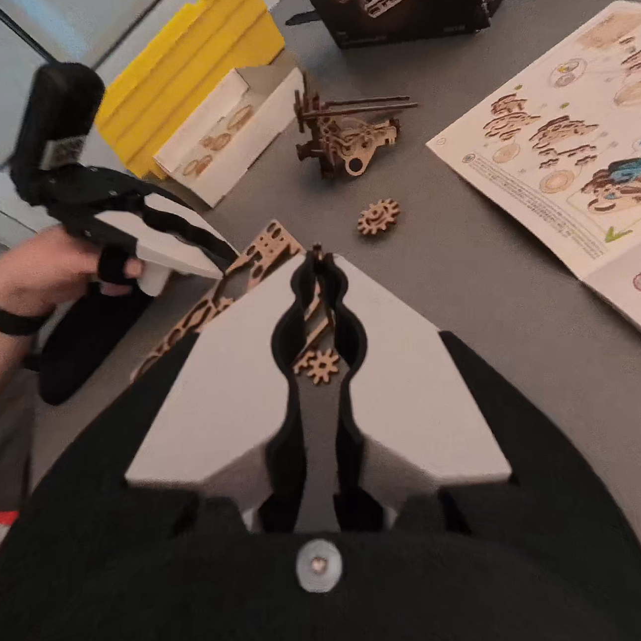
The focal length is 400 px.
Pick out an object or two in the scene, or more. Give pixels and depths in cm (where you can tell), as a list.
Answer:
- yellow tray [200,59]: 49.4 cm
- small gear [321,365]: 23.0 cm
- white cardboard box [225,131]
- open instruction booklet [622,198]: 16.7 cm

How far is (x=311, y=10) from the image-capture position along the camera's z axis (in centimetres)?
56.5

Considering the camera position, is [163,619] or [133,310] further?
[133,310]

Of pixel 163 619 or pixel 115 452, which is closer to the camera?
pixel 163 619

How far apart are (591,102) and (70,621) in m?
0.28

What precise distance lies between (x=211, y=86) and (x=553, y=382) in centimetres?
55.4

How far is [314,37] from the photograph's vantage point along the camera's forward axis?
0.50m

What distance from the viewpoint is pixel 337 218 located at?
0.29 meters

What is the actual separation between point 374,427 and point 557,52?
0.29 m

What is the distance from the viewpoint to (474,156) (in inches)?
9.29

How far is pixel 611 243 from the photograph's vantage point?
166 mm

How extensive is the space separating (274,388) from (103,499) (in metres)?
0.03

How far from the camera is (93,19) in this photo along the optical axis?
222.6 cm

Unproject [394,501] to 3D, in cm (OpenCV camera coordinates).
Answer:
(1.3, 3.1, 7.4)

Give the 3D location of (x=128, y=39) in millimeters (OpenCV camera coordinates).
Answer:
(-1170, -1730, 2311)

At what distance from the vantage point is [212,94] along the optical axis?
520 mm

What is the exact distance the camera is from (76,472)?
68 millimetres
